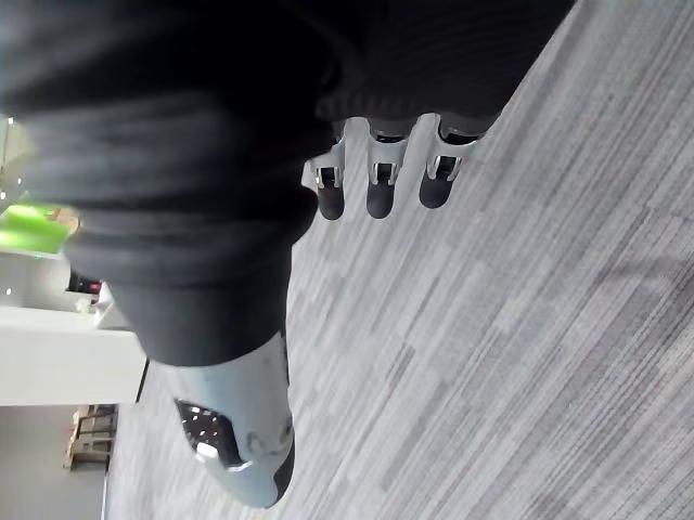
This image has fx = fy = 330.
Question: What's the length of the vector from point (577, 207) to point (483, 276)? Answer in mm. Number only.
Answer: 207

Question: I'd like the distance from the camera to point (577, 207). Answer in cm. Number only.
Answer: 58.1

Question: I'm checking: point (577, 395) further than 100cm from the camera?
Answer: No

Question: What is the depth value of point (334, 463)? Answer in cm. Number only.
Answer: 97.6

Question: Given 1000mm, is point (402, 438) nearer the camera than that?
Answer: Yes

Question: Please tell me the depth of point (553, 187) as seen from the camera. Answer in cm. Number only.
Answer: 62.0

